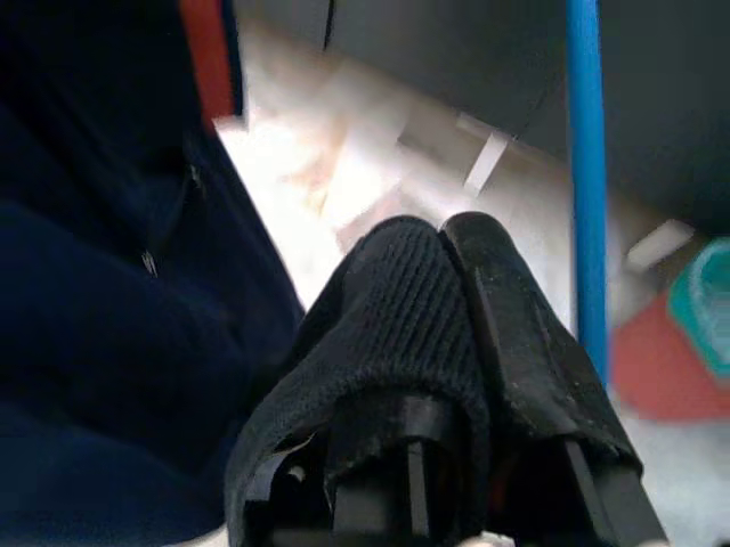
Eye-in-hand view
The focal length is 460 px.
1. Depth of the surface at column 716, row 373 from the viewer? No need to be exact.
0.61 metres
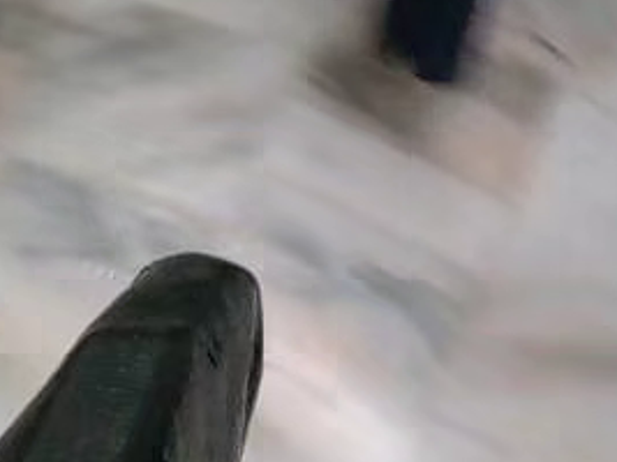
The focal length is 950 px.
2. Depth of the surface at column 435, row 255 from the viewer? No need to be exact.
1.00 metres
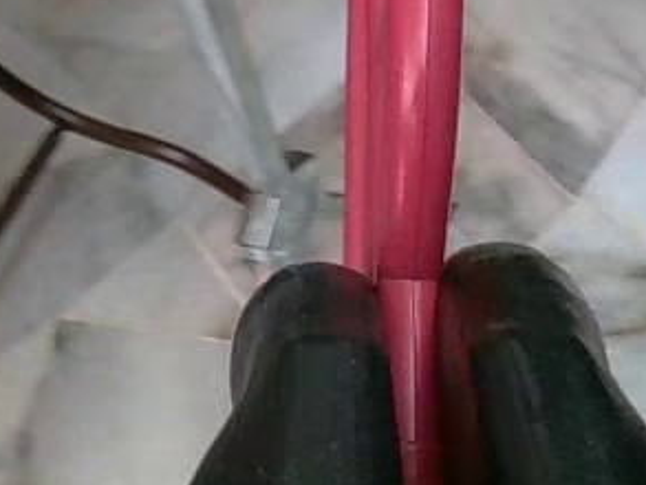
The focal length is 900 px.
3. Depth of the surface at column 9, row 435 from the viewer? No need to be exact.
0.84 metres
